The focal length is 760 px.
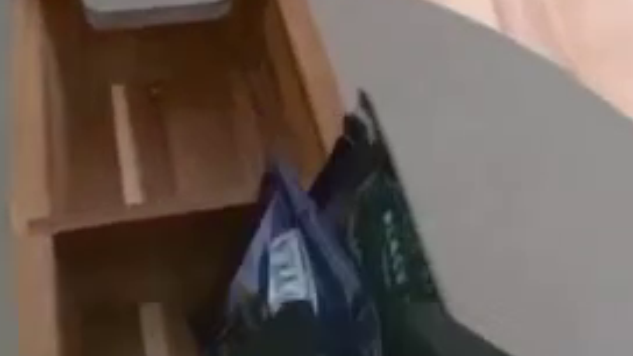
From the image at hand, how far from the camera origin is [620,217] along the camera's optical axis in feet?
0.757

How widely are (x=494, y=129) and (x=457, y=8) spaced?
6.0 cm

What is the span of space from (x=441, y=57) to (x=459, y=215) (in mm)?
65

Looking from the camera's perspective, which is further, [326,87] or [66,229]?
[326,87]

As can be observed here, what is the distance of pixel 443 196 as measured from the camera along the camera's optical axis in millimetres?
230

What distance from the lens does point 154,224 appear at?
0.528 ft

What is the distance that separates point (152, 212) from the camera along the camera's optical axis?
6.31 inches

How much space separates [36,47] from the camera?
18.6 centimetres

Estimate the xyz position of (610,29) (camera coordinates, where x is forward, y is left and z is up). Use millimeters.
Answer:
(284, -108, 55)

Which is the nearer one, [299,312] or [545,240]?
[299,312]

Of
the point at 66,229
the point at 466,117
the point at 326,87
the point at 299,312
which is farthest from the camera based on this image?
the point at 466,117

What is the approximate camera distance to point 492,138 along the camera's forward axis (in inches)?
9.65

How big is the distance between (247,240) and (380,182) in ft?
0.143

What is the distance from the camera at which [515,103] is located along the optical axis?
0.255m

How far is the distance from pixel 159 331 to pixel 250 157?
0.059 meters

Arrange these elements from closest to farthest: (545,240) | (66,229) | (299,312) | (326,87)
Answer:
1. (299,312)
2. (66,229)
3. (326,87)
4. (545,240)

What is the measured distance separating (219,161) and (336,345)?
4.42 inches

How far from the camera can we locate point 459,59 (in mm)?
264

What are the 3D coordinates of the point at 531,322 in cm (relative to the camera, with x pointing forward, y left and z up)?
(20.8, -5.9, -4.0)

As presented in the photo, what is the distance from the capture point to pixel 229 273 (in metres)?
0.179

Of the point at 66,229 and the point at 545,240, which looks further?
the point at 545,240

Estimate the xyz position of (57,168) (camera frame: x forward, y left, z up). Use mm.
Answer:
(174, 60, 2)
